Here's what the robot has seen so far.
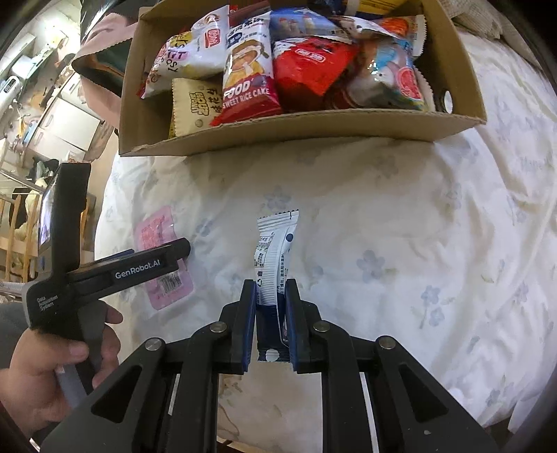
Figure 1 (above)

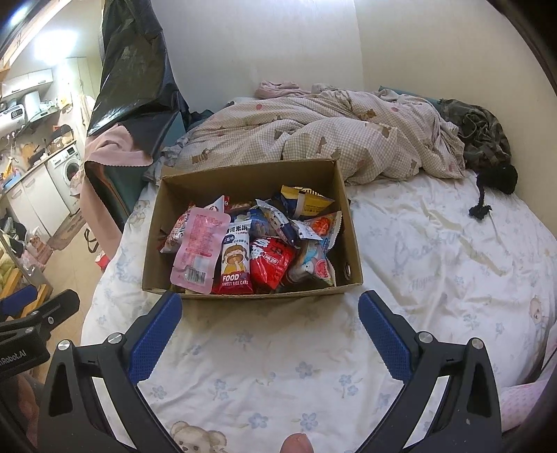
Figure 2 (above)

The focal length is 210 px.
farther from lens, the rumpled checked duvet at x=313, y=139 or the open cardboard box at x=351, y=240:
the rumpled checked duvet
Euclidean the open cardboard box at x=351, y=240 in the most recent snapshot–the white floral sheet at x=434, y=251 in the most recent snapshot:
7.7 inches
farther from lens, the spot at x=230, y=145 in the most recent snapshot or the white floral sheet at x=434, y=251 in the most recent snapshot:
the spot at x=230, y=145 in the most recent snapshot
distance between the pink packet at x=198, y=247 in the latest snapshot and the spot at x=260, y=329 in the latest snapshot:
5.5 inches
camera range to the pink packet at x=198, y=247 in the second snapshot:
10.6 inches
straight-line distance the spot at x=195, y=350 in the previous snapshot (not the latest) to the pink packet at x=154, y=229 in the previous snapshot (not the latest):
8.0 inches
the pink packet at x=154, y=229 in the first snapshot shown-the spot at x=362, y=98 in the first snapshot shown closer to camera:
the spot at x=362, y=98 in the first snapshot shown
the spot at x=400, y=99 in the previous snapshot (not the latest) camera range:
4.0 inches
